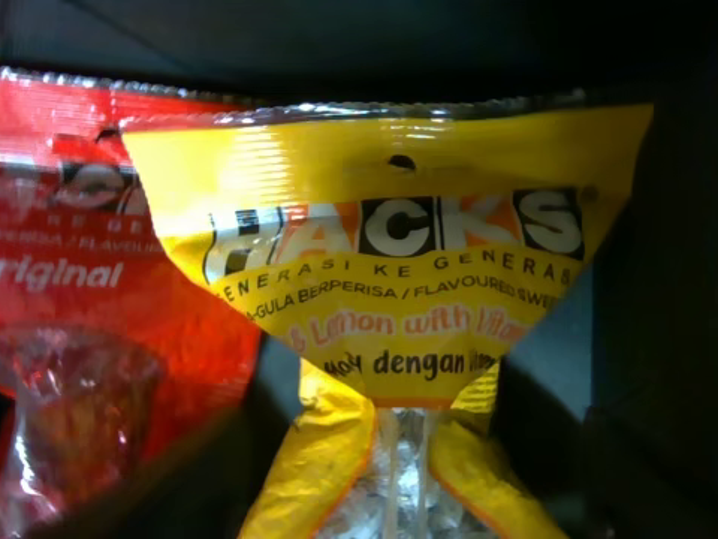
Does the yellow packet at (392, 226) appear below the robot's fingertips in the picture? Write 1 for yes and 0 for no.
0
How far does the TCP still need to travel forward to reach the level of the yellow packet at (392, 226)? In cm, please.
4.7 cm
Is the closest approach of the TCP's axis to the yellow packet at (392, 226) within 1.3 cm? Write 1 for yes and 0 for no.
0
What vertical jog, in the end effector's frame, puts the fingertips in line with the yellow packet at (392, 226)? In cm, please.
up 2.8 cm
